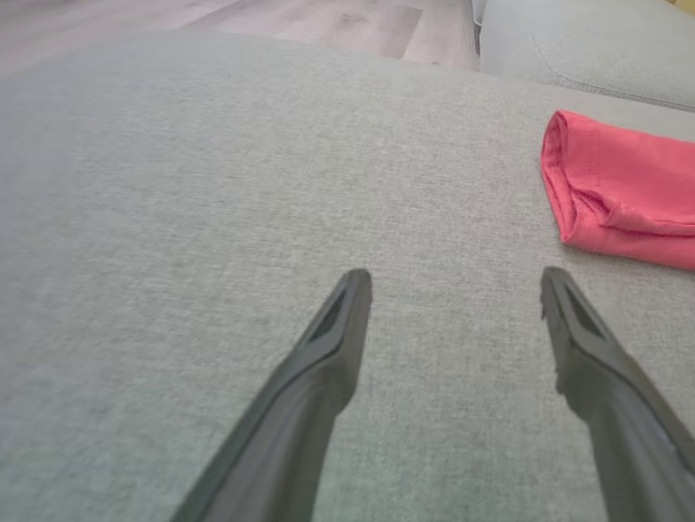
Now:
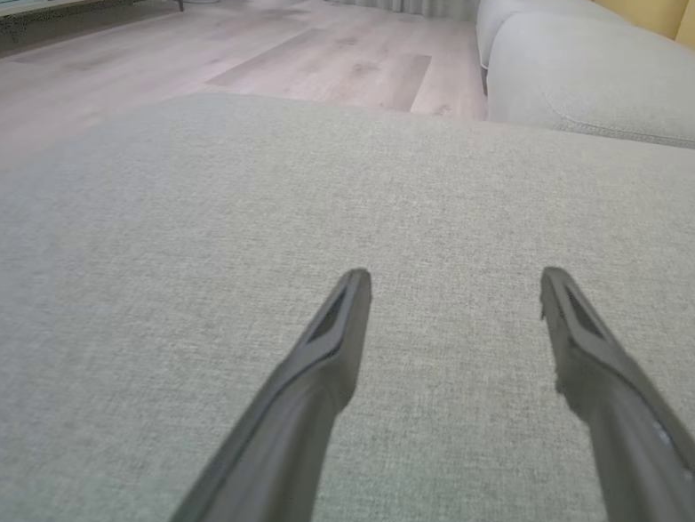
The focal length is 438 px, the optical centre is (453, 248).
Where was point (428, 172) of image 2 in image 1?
[420, 118]
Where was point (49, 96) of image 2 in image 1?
[15, 35]
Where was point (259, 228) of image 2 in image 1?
[235, 166]
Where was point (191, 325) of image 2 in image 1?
[159, 263]
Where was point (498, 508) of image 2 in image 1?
[487, 459]
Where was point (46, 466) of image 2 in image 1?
out of view
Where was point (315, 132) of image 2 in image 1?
[298, 71]
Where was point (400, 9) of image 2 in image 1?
out of view
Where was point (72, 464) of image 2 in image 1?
[25, 406]
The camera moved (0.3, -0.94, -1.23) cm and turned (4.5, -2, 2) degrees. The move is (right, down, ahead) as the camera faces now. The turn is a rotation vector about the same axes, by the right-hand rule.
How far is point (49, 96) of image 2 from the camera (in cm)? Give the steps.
In image 1: (15, 35)
Lens distortion: too large to triangulate
Estimated depth ≈ 124.8 cm
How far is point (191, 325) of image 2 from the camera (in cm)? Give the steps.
In image 1: (159, 263)
Lens distortion: small
With the camera's turn undone = (159, 263) rotated by (-4.5, 2, -2) degrees = (180, 307)
Disparity in y = 307 - 325 = -18 px
Pixels from centre = 307 - 248 = 59 px
Depth = (focal length * move down - pixels from centre * move ahead) / disparity = (438 * (-0.94) - 59 * (-1.23)) / (-18) = (-411.72 - (-72.57)) / (-18) = -339.15 / (-18) = 18.8 cm
